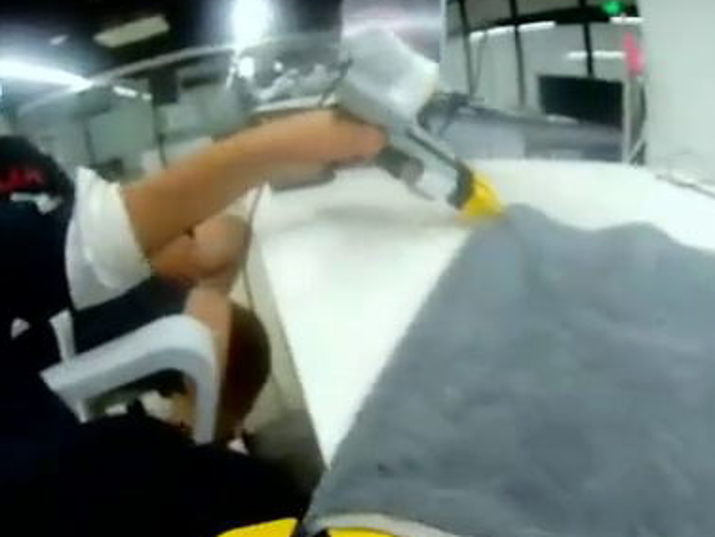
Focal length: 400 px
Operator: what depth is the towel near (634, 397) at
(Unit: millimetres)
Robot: Around 138 mm.
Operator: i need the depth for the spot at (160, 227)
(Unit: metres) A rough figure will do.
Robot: That's 0.32 m.
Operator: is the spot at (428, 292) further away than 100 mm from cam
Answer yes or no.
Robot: yes
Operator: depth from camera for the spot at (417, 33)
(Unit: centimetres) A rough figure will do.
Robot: Approximately 65 cm.
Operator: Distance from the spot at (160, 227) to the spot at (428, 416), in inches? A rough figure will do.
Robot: Best guess: 11 in.
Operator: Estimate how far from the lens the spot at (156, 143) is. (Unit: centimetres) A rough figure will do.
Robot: It's about 388 cm away.
